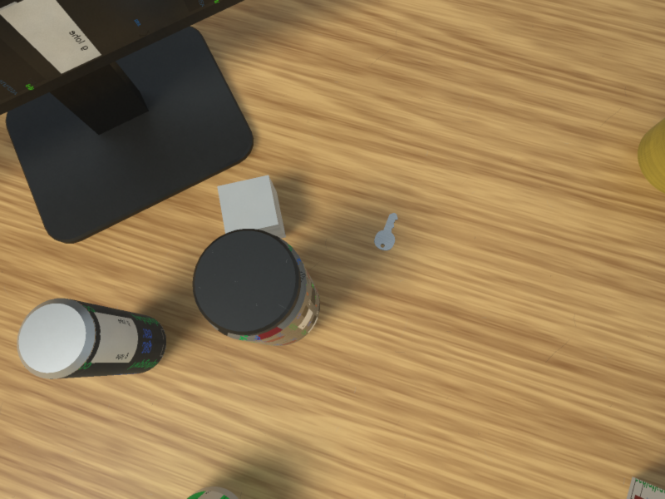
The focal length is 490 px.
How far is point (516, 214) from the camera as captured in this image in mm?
464

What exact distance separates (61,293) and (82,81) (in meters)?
0.20

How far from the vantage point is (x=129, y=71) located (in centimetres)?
50.6

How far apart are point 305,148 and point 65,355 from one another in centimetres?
28.0

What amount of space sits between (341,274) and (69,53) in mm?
283

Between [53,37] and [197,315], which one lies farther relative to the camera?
[197,315]

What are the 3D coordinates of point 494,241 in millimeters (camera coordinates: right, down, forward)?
(151, -7, 459)

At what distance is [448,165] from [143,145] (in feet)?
0.98

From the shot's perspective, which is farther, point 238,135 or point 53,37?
point 238,135

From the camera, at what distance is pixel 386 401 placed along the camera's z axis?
1.419ft

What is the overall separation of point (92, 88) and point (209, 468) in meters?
0.35

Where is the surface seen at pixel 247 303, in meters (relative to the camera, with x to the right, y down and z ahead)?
(-0.053, 0.034, 0.307)

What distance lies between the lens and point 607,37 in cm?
49.9

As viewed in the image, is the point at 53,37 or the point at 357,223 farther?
the point at 357,223

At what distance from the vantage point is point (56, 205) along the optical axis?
0.48 m

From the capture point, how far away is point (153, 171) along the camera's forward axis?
18.90 inches

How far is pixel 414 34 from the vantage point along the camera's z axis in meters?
0.51

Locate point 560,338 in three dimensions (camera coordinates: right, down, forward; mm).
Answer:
(202, 79, 437)

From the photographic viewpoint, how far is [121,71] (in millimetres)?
456

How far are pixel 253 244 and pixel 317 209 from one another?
16.7 centimetres

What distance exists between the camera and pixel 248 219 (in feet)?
1.40
